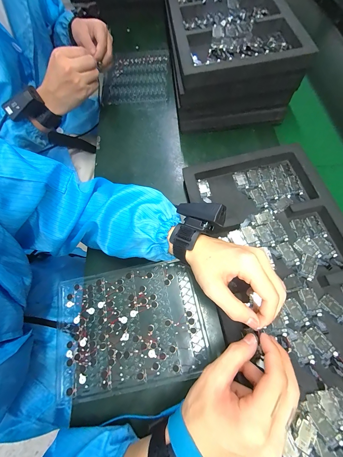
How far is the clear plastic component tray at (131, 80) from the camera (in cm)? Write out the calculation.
Endpoints: (103, 77), (169, 77)
Actual size ≈ 17.4 cm
Apparent size = 169 - 103 = 66 px
Focal length ≈ 210 px
Distance from the camera = focal length · actual size / apparent size = 210 · 17.4 / 66 = 55.4 cm
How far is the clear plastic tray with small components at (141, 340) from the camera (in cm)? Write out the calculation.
Endpoints: (64, 362), (221, 328)
Actual size ≈ 24.4 cm
Apparent size = √((221 - 64)² + (362 - 328)²) = 161 px
Distance from the camera = focal length · actual size / apparent size = 210 · 24.4 / 161 = 31.8 cm
